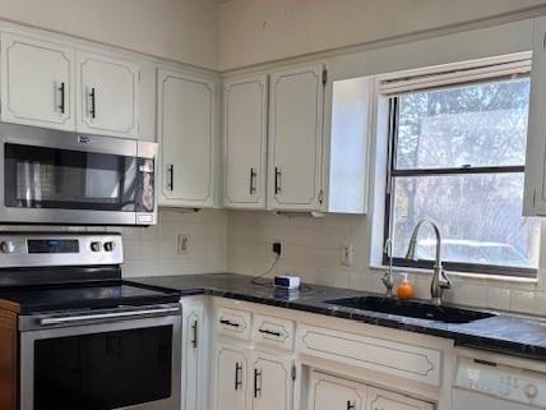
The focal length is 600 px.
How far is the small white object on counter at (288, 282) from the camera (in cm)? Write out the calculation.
Edges: (273, 280), (301, 283)
Actual size ~ 15.1 cm
Size in the image = sqrt((301 - 273)**2 + (283 - 280)**2) = 28 px
Depth = focal length * actual size / size in the image = 600 * 15.1 / 28 = 323.6 cm
